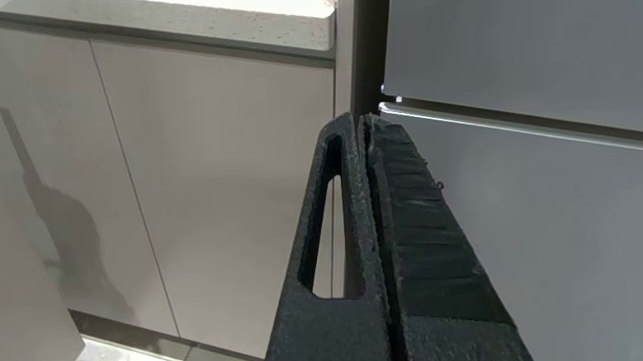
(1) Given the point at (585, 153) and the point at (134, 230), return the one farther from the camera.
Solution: the point at (134, 230)
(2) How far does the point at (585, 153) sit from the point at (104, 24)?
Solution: approx. 0.537 metres
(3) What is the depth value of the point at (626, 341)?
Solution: approx. 0.600 metres
